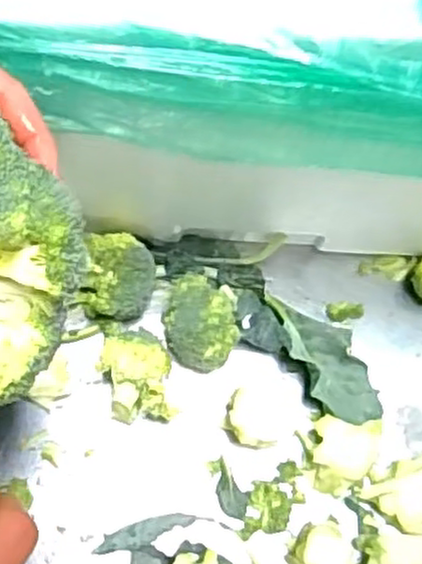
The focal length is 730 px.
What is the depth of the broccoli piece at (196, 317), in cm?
51.3
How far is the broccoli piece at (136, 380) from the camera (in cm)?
50.9
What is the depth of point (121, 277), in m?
0.49
